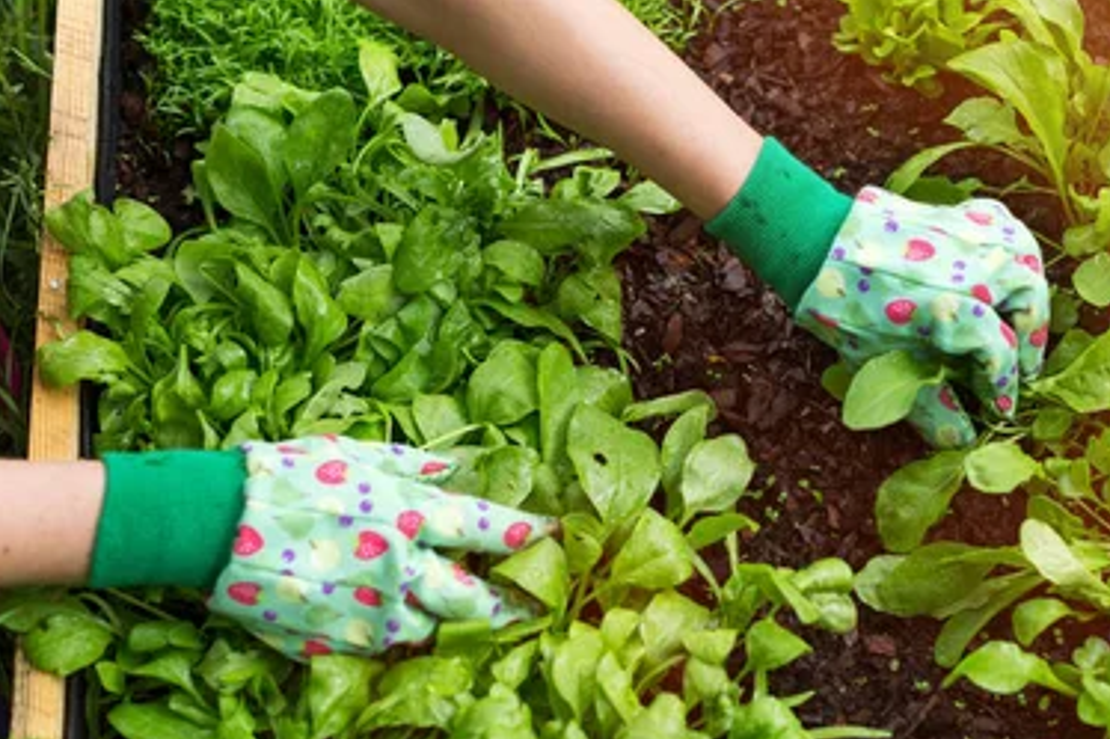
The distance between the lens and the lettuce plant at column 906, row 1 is 1.46m.
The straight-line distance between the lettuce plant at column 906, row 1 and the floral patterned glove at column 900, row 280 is 0.20m.
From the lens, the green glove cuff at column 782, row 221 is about 1.35m away.
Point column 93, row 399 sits 1.39m from the camera.
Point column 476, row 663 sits 1.29m from the camera.
